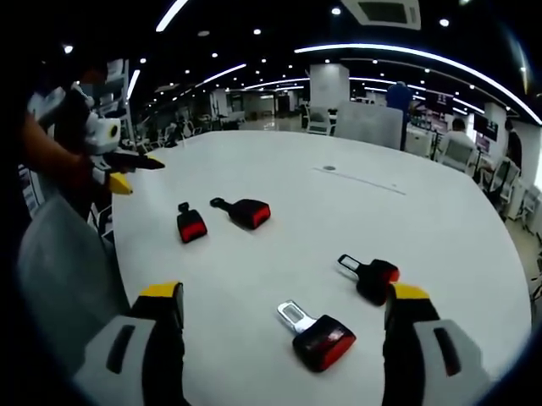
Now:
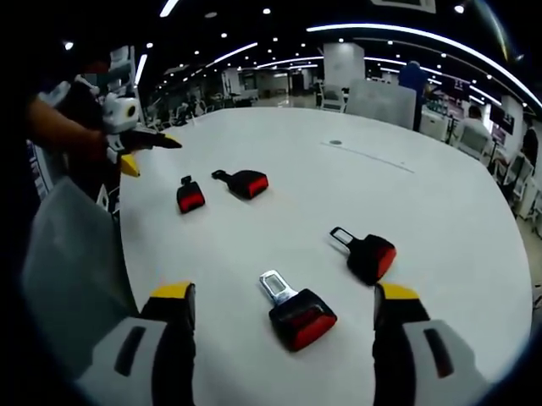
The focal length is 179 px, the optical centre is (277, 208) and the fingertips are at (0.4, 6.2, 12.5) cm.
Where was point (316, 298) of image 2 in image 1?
[336, 322]
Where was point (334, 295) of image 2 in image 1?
[349, 318]
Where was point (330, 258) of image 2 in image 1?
[340, 284]
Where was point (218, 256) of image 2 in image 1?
[228, 288]
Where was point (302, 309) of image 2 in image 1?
[325, 334]
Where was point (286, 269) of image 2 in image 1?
[300, 298]
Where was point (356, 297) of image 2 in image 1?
[368, 317]
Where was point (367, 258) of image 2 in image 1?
[374, 281]
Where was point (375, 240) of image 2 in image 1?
[380, 264]
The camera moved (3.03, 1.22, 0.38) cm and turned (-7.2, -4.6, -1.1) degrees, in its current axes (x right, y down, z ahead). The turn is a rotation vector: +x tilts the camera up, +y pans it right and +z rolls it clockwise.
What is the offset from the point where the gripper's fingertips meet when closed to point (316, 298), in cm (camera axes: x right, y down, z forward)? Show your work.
In image 1: (336, 322)
Lens distortion: too large to triangulate
Estimated depth: about 14.0 cm
Right of the camera: about 3.4 cm
Down from the camera: about 7.9 cm
Offset = (right, down, depth) - fingertips = (3.4, 7.9, 14.0) - (0.4, 6.2, 12.5) = (3.0, 1.7, 1.5) cm
Between the fingers? maybe
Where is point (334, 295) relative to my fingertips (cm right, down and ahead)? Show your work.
In image 1: (349, 318)
Lens distortion: too large to triangulate
Estimated depth: about 16.4 cm
Right of the camera: about 6.0 cm
Down from the camera: about 9.1 cm
Offset = (right, down, depth) - fingertips = (6.0, 9.1, 16.4) - (0.4, 6.2, 12.5) = (5.6, 2.9, 3.9) cm
Between the fingers? no
